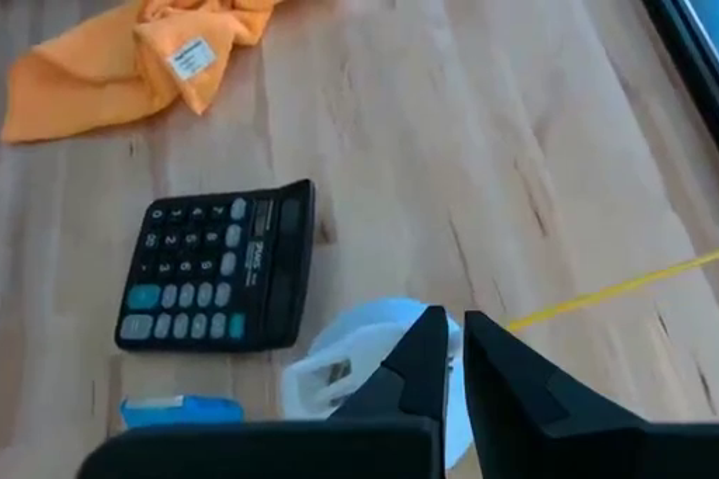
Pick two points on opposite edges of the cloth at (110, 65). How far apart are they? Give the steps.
Real size ~ 21.6 cm
Opposite edges: (8, 83), (257, 41)
Size in the image = sqrt((257 - 8)**2 + (83 - 41)**2) = 253 px
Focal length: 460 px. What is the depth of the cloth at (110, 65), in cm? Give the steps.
Distance from the camera = focal length * real size / size in the image = 460 * 21.6 / 253 = 39.3 cm
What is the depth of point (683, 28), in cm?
39.3
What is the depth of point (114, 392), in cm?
31.4
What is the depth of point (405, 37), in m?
0.417
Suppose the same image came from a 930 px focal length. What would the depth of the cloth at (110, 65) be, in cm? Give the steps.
Distance from the camera = focal length * real size / size in the image = 930 * 21.6 / 253 = 79.4 cm
